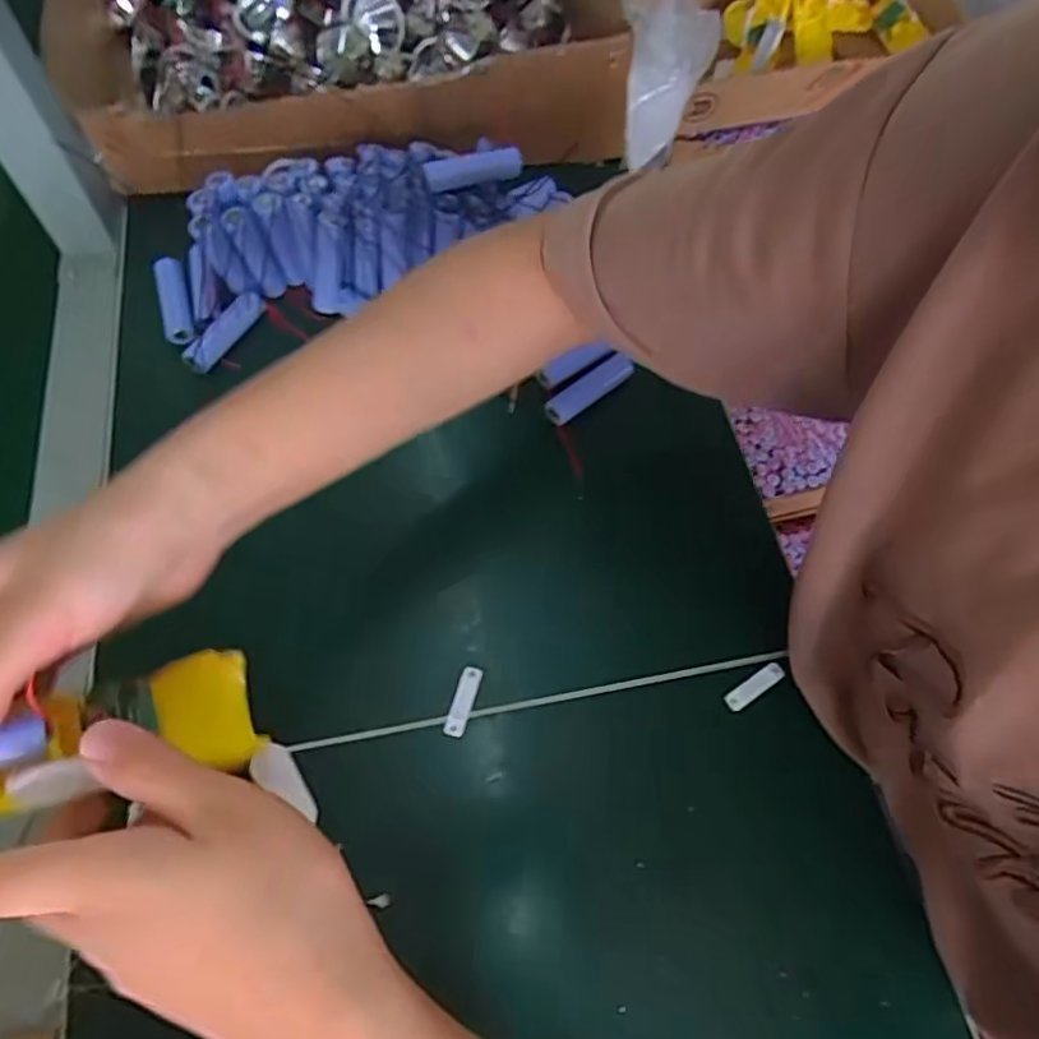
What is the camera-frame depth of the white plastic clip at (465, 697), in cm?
38.5
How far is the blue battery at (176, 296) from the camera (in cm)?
48.4
